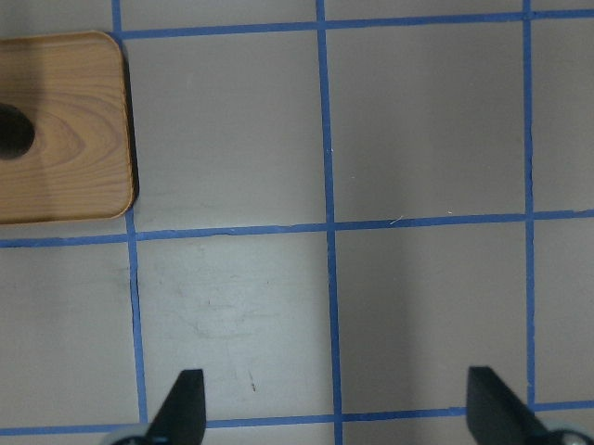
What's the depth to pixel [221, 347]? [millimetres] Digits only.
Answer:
527
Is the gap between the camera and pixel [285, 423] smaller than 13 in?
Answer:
No.
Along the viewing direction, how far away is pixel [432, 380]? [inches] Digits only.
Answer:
20.9
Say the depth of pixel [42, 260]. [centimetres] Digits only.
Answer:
52.1
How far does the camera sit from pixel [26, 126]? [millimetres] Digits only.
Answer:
499
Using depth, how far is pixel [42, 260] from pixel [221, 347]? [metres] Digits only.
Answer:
0.242
